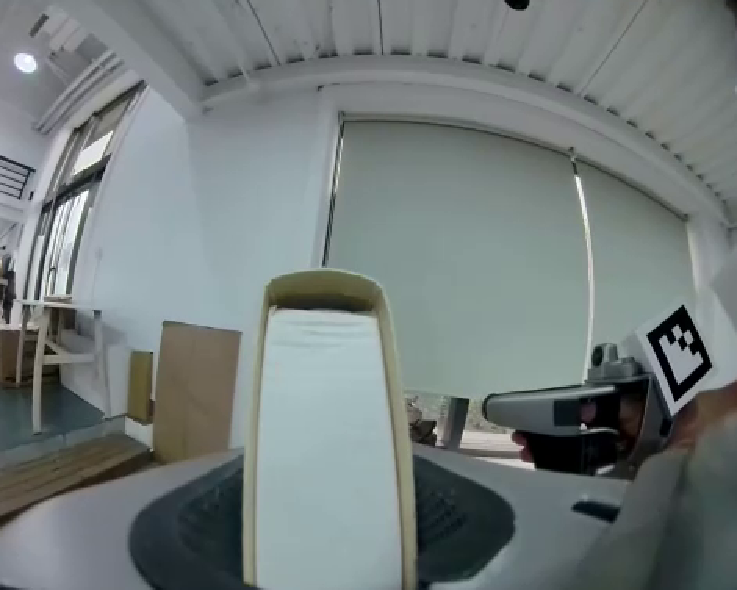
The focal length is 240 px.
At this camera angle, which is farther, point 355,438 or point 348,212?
point 348,212

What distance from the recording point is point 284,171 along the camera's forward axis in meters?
1.335

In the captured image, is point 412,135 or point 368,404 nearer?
point 368,404

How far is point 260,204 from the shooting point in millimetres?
1299

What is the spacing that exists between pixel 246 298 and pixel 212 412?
0.705 metres

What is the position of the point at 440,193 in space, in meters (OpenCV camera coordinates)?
(0.464, -0.649, 1.491)

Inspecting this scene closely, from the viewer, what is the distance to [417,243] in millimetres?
1438

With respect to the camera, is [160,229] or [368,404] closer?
[368,404]

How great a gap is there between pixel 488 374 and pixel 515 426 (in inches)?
52.33

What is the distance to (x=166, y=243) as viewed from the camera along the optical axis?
128.5 centimetres

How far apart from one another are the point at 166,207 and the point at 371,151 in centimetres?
152.1

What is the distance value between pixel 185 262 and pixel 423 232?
150.7 centimetres

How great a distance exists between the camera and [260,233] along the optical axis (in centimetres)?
126.2

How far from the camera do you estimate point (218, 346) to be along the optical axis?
1136mm

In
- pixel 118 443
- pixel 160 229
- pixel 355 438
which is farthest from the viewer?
pixel 160 229

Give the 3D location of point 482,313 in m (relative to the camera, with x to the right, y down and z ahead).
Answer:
(0.671, 0.095, 1.357)

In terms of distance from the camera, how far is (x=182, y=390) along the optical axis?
42.06 inches

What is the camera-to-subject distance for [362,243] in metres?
1.451

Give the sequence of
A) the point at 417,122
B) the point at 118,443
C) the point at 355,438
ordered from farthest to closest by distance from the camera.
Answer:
the point at 417,122 → the point at 118,443 → the point at 355,438

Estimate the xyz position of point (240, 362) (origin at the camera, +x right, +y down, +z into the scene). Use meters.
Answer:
(-0.697, 0.358, 1.126)

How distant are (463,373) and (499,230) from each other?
0.900 m

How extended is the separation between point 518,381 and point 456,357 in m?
0.437

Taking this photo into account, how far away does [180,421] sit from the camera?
1.018 metres
